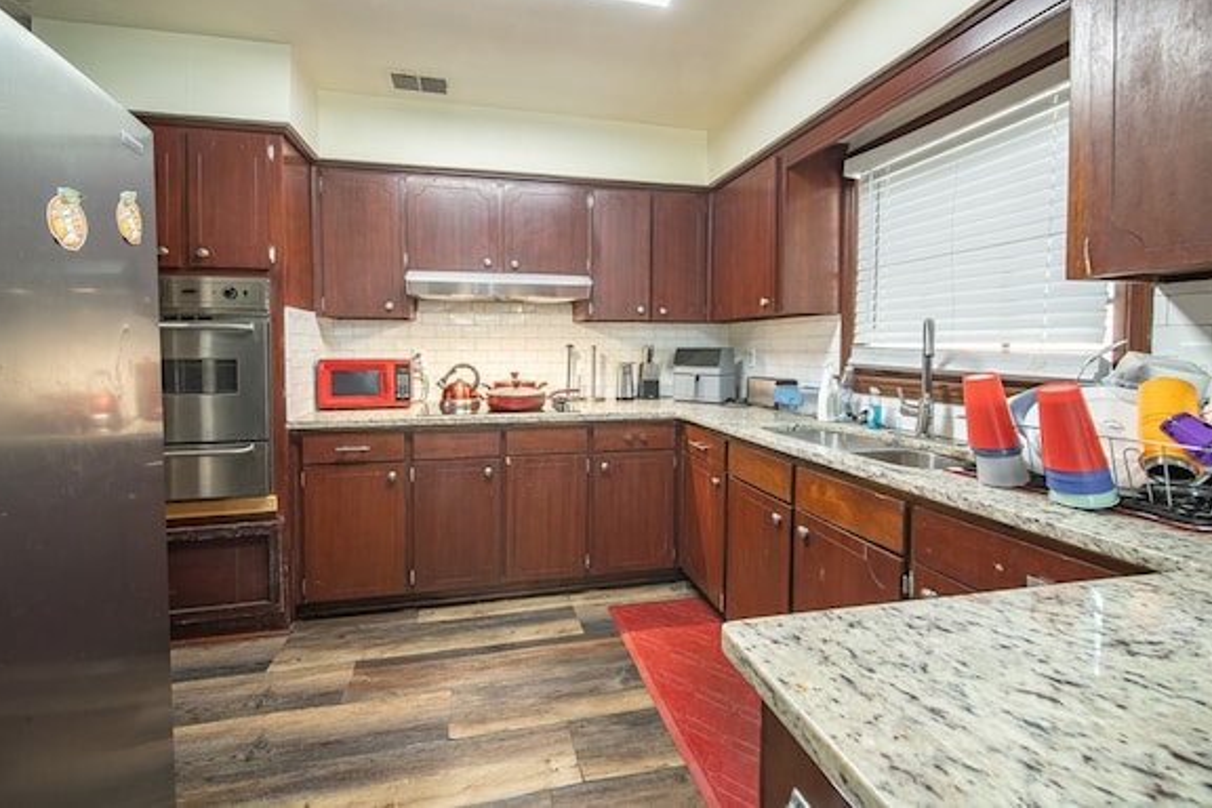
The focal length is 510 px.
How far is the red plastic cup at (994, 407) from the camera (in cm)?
129.0
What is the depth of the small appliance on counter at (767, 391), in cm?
293.8
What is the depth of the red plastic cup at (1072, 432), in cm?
109.1
